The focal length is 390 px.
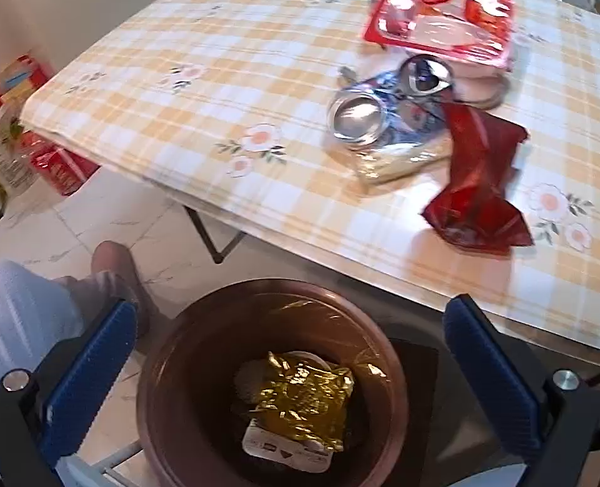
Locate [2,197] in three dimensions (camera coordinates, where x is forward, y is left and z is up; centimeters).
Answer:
(110.6, 109.8, 13.0)

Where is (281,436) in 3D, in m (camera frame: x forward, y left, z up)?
(0.417, 0.020, -0.231)

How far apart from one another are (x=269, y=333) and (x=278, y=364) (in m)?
0.050

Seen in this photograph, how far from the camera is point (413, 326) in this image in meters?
0.738

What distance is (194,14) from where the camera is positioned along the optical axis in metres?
0.544

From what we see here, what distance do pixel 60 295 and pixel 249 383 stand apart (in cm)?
29.4

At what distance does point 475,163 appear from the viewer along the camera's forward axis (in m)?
0.246

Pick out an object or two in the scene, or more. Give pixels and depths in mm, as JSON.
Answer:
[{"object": "brown bin", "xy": [166, 418], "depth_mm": 370}, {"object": "gold foil wrapper", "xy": [307, 396], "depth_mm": 454}, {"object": "white labelled packet", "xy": [285, 452], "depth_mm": 412}]

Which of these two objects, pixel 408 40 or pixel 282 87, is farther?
pixel 282 87

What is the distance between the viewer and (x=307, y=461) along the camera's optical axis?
40.9cm

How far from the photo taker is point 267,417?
42.2 centimetres

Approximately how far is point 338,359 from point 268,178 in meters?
0.277

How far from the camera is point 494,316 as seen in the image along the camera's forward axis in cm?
23.8

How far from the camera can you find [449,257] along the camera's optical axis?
264 millimetres

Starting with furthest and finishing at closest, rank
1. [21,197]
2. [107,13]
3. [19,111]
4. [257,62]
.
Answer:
[21,197], [19,111], [107,13], [257,62]

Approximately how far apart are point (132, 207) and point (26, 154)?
0.430m

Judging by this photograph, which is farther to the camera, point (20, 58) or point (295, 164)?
point (20, 58)

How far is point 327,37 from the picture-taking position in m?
0.438
